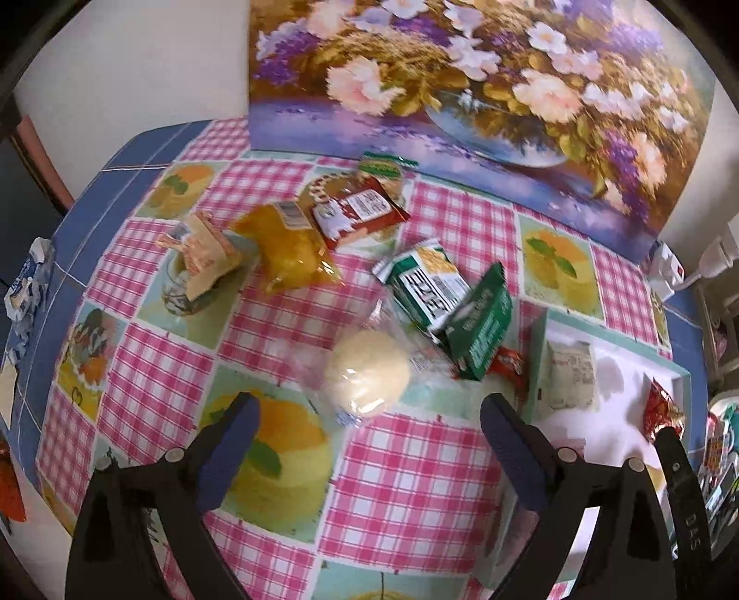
Prompt: Would you say the spot at pixel (295, 322) sits under 10 centimeters away from the camera?
Response: No.

Prompt: Please estimate how far the spot at pixel (222, 117) lies from the spot at pixel (533, 123). Measure in centimetres.
Response: 51.0 centimeters.

Prompt: Let me know how far beyond the spot at pixel (540, 209) the spot at pixel (204, 111) sits along the viewing direction. Measure in centimetres.
Response: 8.1 centimeters.

Prompt: the spot at pixel (264, 373) vs the spot at pixel (407, 101), which is further away
Response: The spot at pixel (407, 101).

